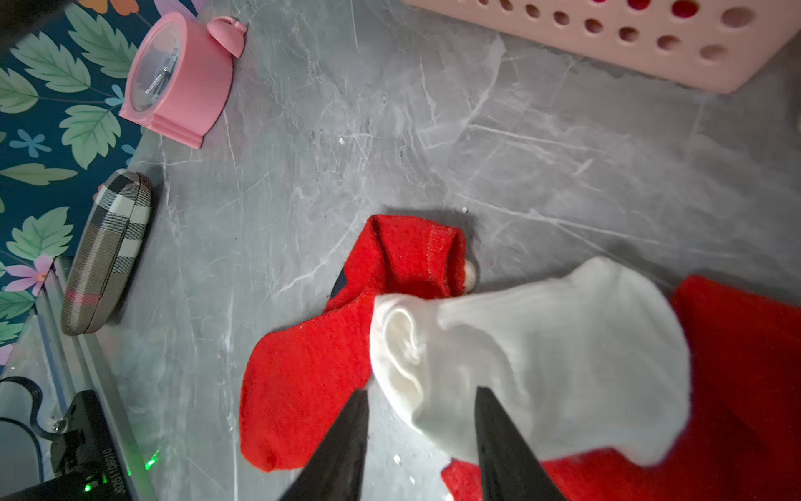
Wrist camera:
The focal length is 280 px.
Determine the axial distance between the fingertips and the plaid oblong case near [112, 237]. Looks like 18.0 centimeters.
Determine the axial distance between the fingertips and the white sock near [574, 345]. Looks like 1.8 centimeters.
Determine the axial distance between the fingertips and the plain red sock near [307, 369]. Looks like 5.7 centimeters.
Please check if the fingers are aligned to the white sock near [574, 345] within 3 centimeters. no
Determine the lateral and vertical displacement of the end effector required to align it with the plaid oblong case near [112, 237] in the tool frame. Shift 29.4 centimeters left and 2.8 centimeters down.
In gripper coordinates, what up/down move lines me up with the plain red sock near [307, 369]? Move 5.2 centimeters down.
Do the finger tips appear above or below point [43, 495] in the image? The finger tips appear above point [43, 495] in the image.
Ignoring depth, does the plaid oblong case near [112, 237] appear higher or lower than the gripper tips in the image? The plaid oblong case near [112, 237] is higher in the image.
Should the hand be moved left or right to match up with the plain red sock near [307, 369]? Left, that's it.
